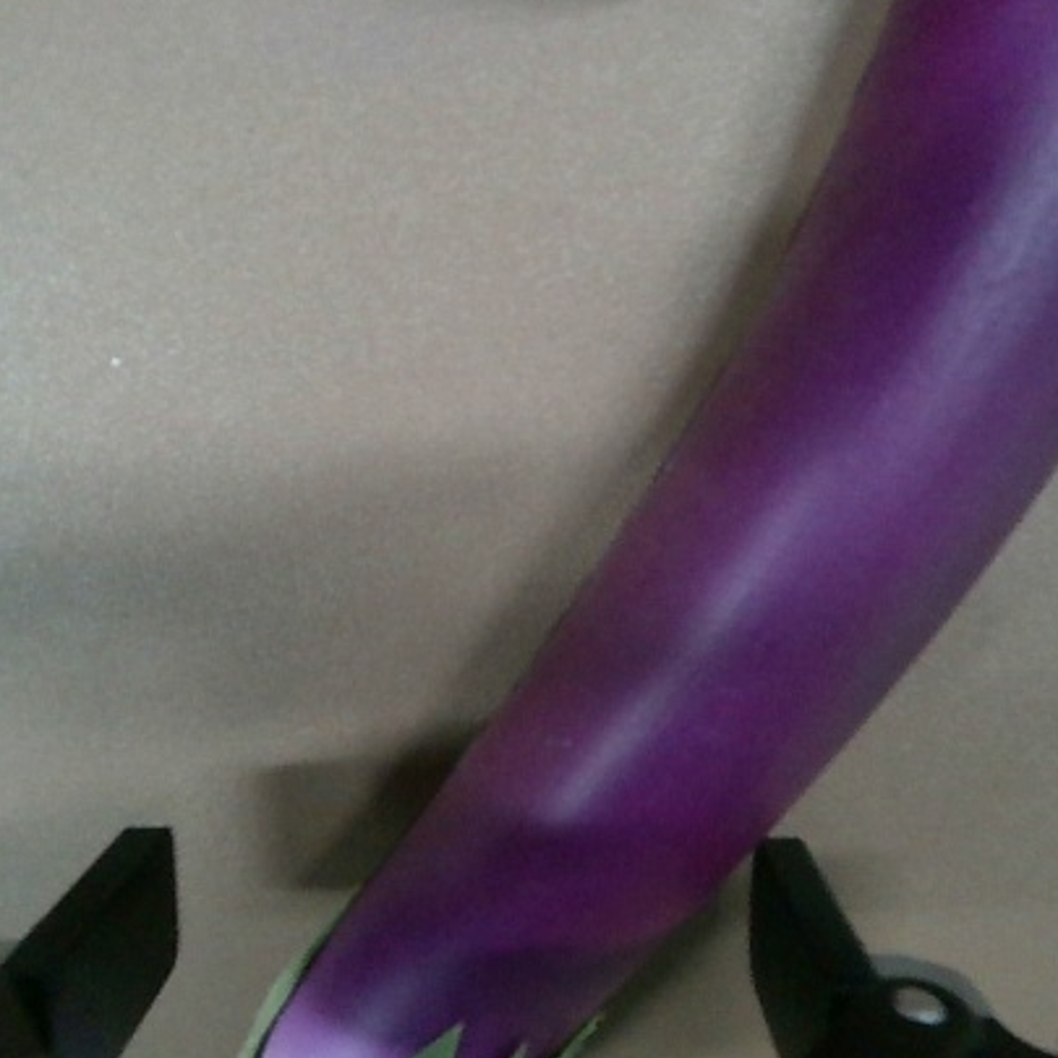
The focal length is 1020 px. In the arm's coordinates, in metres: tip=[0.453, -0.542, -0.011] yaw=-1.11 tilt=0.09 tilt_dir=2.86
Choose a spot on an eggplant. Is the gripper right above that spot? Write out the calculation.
Eggplant: at (1017, 178)
Where the gripper would land: (464, 898)
Gap right in the picture ≈ 0.064 m
Gap up in the picture ≈ 0.104 m
Picture right, in the arm's axes = (cos(yaw), sin(yaw)) = (cos(-1.11), sin(-1.11)) = (0.445, -0.896)
Picture up, in the arm's axes = (-sin(yaw), cos(yaw)) = (0.896, 0.445)
Move = gap right × picture right + gap up × picture up = 0.064 × (0.445, -0.896) + 0.104 × (0.896, 0.445) = (0.122, -0.011) m
Target = tip + move = (0.453, -0.542) + (0.122, -0.011) = (0.575, -0.553) m
Distance to move = √(0.122² + (-0.011)²) = 0.122 m
Lined up (within 0.02 m)? 0.122 ≥ 0.02, so no
